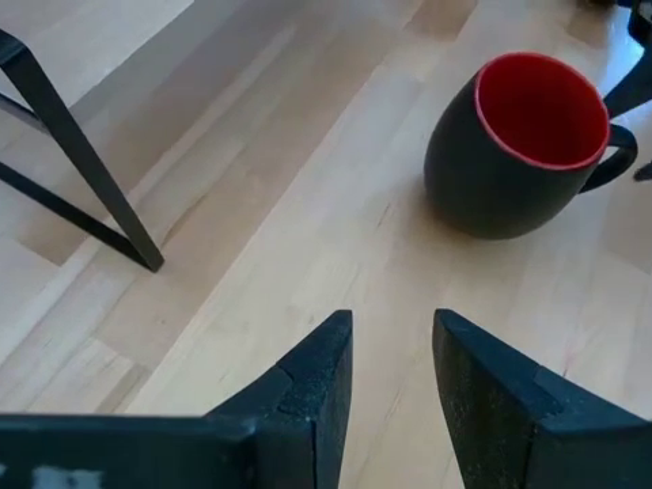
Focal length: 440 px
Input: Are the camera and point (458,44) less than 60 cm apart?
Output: Yes
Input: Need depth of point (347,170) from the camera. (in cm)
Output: Around 34.9 cm
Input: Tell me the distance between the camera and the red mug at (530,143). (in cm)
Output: Around 30.6 cm
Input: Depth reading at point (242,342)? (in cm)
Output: Around 28.7 cm
